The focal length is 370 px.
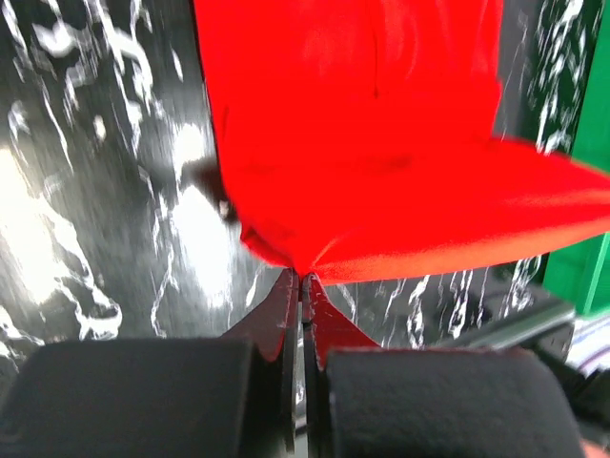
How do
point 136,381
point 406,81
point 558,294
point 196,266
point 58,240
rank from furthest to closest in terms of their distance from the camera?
point 558,294 > point 406,81 > point 196,266 > point 58,240 > point 136,381

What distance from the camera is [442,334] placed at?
1.368 feet

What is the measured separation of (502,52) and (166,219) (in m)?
0.329

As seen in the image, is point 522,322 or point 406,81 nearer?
point 406,81

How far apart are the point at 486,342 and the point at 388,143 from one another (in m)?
0.316

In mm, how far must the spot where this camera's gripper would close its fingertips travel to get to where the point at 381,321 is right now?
241

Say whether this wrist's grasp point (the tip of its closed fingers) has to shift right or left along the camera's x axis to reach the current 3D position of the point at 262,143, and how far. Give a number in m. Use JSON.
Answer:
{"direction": "left", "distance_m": 0.028}

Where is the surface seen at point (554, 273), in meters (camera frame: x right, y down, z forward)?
(0.309, 0.051, 0.458)

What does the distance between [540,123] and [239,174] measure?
334 millimetres

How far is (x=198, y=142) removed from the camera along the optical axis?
0.800 ft

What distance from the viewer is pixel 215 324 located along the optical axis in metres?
0.287

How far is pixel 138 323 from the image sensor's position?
260 millimetres

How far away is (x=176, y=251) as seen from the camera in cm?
25.8

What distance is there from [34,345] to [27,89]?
0.510ft

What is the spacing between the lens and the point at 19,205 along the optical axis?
210mm

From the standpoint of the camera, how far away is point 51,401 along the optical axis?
0.031 metres

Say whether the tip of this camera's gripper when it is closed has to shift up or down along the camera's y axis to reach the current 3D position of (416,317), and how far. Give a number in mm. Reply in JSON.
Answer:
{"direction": "down", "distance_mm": 69}

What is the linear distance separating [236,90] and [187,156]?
2.12 inches

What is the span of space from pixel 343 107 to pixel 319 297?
0.636 ft

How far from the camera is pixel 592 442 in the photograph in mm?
389

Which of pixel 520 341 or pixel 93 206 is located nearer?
pixel 93 206

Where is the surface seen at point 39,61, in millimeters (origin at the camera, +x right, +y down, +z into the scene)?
(-142, -91, 196)

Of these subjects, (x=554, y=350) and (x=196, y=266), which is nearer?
(x=196, y=266)

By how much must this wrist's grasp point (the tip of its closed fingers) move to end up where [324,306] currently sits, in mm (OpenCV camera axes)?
(7, 1, -46)

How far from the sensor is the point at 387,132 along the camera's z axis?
28.6 centimetres

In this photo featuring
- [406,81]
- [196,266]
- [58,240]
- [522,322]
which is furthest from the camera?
[522,322]

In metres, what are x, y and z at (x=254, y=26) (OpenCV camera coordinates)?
(-0.033, -0.130, 0.233)
